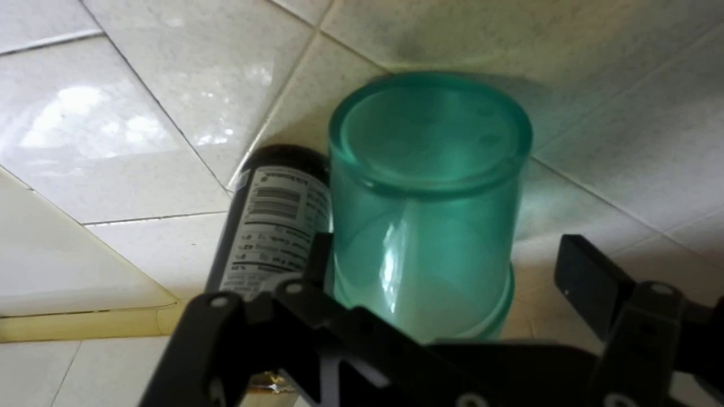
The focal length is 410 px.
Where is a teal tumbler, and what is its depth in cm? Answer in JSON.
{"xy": [431, 134], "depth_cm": 14.1}
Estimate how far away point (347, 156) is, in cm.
13.9
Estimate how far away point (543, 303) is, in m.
0.314
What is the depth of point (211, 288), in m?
0.146
